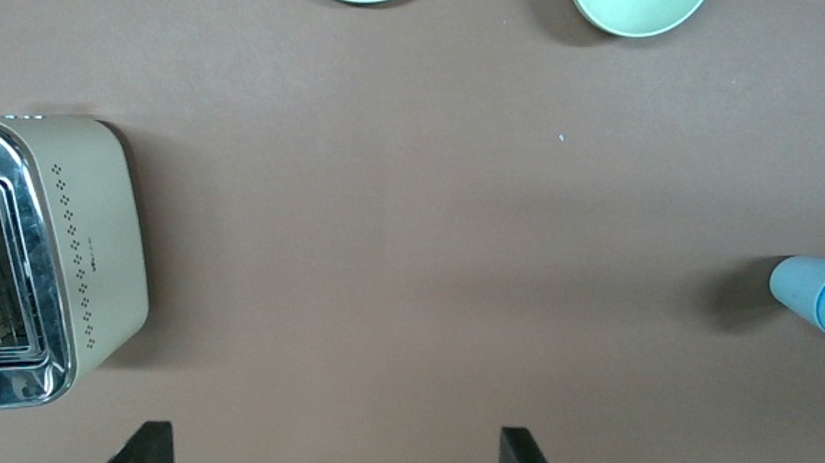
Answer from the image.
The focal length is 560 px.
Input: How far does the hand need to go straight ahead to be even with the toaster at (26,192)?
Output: 0.284 m
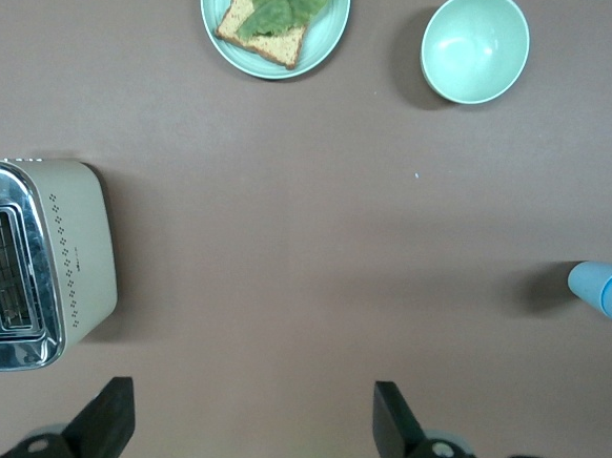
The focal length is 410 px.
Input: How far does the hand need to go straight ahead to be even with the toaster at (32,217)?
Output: 0.293 m
